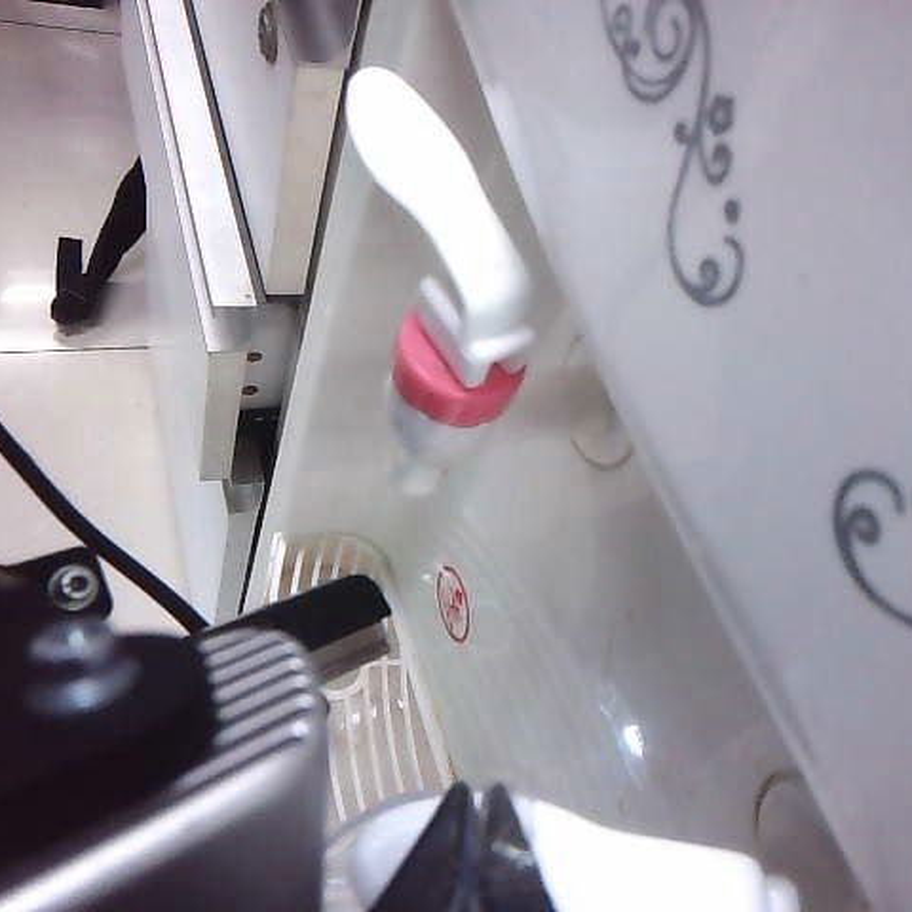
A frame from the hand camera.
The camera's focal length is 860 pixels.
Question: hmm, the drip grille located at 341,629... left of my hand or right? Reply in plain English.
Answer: With respect to the fingers, the drip grille located at 341,629 is located on the left.

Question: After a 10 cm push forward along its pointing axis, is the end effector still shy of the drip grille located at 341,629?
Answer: no

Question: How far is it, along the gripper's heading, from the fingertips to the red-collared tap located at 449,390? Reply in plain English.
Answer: Along the gripper's pointing direction, the red-collared tap located at 449,390 lies ahead of the fingertips by 0.06 m.

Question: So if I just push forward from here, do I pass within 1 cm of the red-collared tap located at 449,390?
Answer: no

